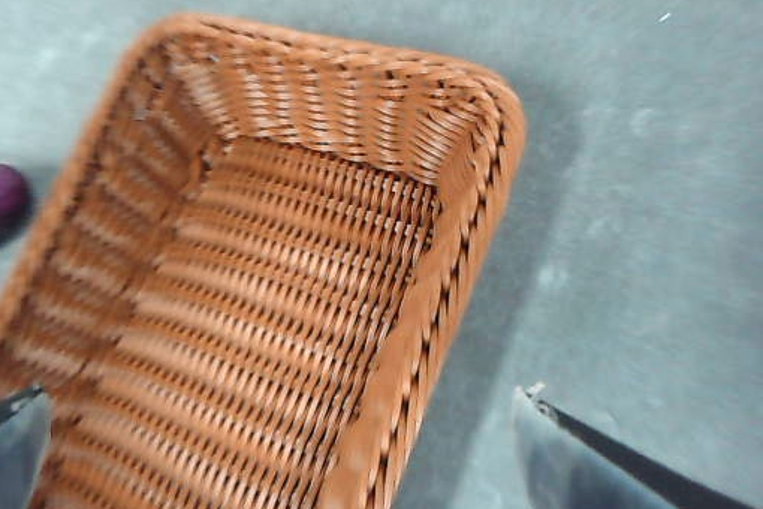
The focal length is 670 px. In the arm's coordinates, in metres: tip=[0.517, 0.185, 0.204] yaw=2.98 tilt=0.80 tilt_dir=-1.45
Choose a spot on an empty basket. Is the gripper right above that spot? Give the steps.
Empty basket: at (404, 114)
Going straight down, the gripper lands at: (381, 467)
Offset right in the image ≈ 0.014 m
Offset up in the image ≈ 0.149 m
Image right, in the arm's axes = (cos(yaw), sin(yaw)) = (cos(2.98), sin(2.98)) = (-0.987, 0.161)
Image up, in the arm's axes = (-sin(yaw), cos(yaw)) = (-0.161, -0.987)
Move = offset right × image right + offset up × image up = 0.014 × (-0.987, 0.161) + 0.149 × (-0.161, -0.987) = (-0.038, -0.145) m
Target = tip + move = (0.517, 0.185) + (-0.038, -0.145) = (0.479, 0.040) m
Length of the move = √((-0.038)² + (-0.145)²) = 0.150 m
Lined up (within 0.02 m)? 0.150 ≥ 0.02, so no
